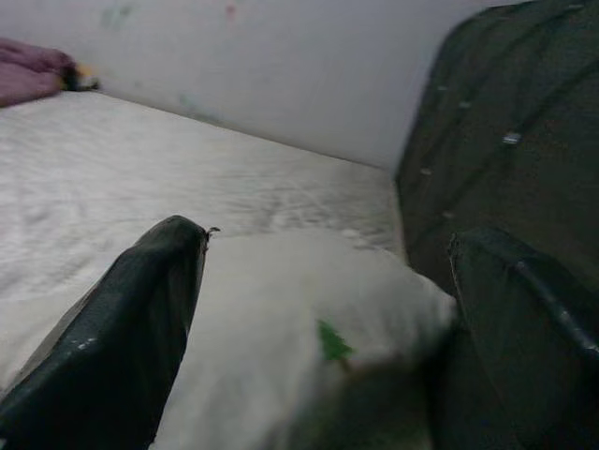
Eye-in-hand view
Q1. Which has more distance from the camera: the point at [156, 180] or the point at [349, 352]?
[A] the point at [349, 352]
[B] the point at [156, 180]
A1. B

Q2. In this image, is the point at [411, 172] over 2000 millimetres away from the camera?
[A] Yes
[B] No
A2. B

Q3. Please determine how far apart the point at [349, 352] and the point at [223, 351] are.
[A] 202 millimetres
[B] 129 millimetres
A3. B

Q4. Is the point at [237, 352] more in the foreground than the point at [270, 292]?
[A] Yes
[B] No
A4. A

Q5. What distance separates the point at [270, 292] from the point at [138, 163]?
[A] 379 millimetres
[B] 737 millimetres
[C] 1435 millimetres
[D] 2792 millimetres
A5. B

Q6. Give an estimate of the distance between the point at [237, 352] and the point at [156, 180].
[A] 696 millimetres
[B] 1022 millimetres
A6. A

Q7. What distance is the point at [223, 351] from the camera at?
[A] 773 millimetres
[B] 229 millimetres
[C] 516 millimetres
[D] 344 millimetres
A7. D

